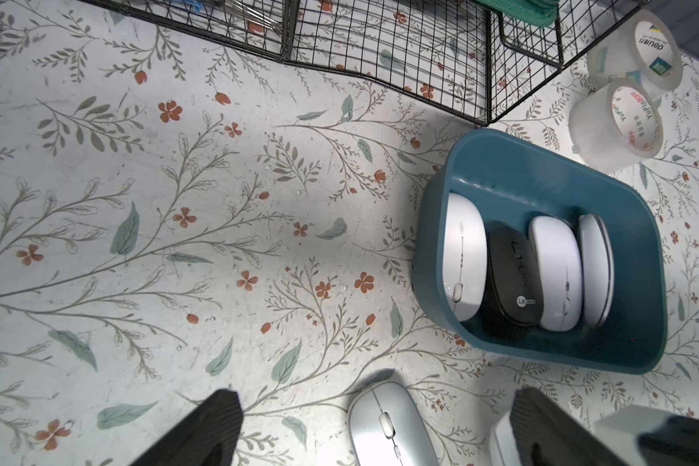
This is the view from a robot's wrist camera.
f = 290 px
| tool tip to the black mouse at [512, 285] | 206 millimeters |
| tool tip to the storage box at [541, 159] | 249 millimeters |
